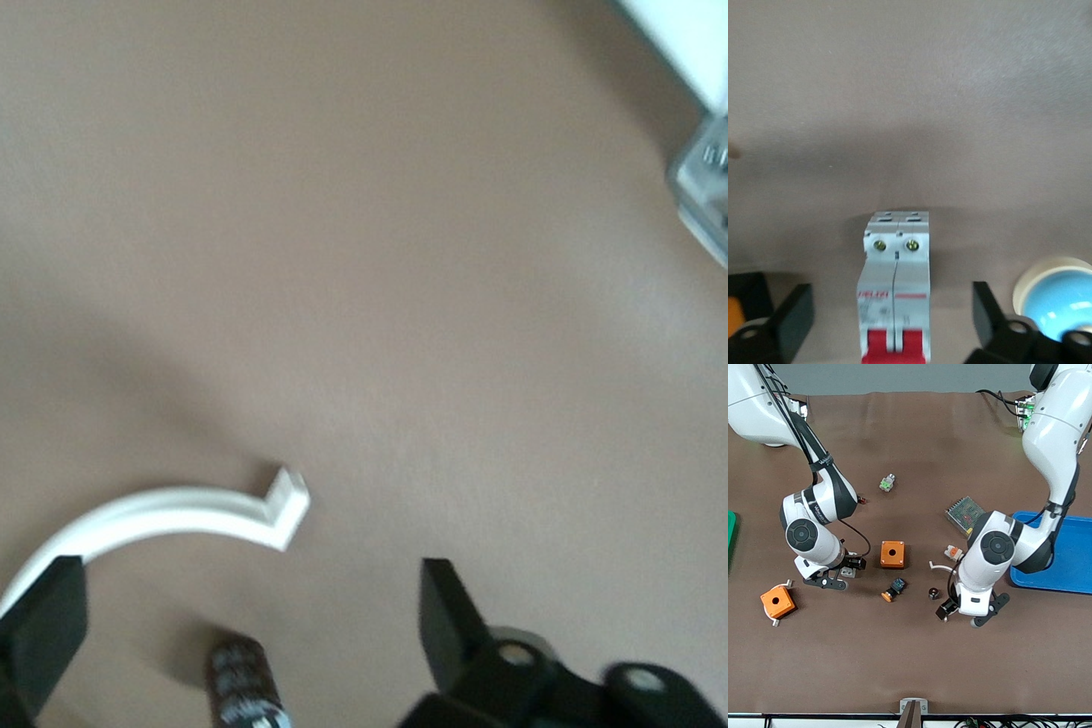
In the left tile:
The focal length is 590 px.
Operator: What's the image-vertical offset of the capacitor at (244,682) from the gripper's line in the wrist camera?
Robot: Jog 66 mm down.
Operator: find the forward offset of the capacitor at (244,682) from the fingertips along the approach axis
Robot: Looks like 59 mm.
